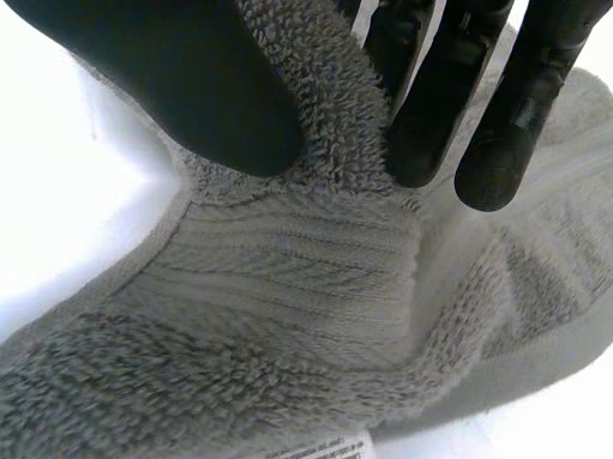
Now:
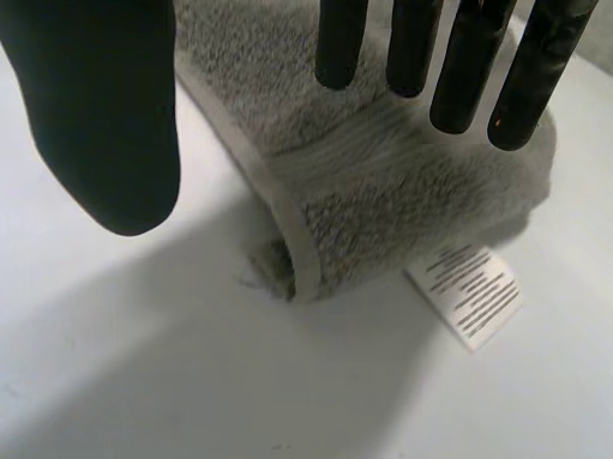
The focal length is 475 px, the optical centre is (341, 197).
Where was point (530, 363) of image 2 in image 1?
out of view
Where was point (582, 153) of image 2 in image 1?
out of view
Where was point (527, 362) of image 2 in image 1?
out of view
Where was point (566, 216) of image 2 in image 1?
out of view
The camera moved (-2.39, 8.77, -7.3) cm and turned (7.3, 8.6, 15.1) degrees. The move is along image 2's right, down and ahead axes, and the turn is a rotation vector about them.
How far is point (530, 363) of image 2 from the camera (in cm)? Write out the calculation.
Match in image 1: out of view, so can't triangulate
Depth ≈ 31.4 cm
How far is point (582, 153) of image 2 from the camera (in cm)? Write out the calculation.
Match in image 1: out of view, so can't triangulate
Depth ≈ 49.9 cm
